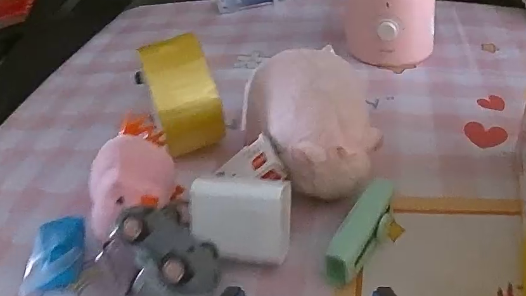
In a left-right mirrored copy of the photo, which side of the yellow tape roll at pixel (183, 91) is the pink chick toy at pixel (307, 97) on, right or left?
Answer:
Left
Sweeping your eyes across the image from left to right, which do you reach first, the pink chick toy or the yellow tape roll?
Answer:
The yellow tape roll
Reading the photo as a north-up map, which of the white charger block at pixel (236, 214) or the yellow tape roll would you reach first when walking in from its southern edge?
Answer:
The white charger block
